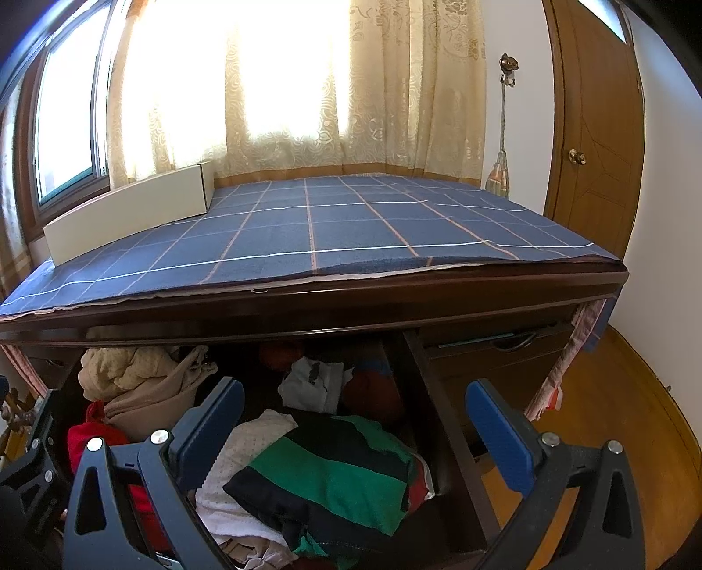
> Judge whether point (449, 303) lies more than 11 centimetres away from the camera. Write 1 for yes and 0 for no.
1
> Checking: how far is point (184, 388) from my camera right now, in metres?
~0.235 metres
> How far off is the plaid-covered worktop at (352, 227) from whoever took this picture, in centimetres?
~29.9 centimetres
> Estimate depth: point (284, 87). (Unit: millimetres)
~499 millimetres
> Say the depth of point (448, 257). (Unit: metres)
~0.215 metres
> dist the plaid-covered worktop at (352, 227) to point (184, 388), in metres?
~0.258 metres
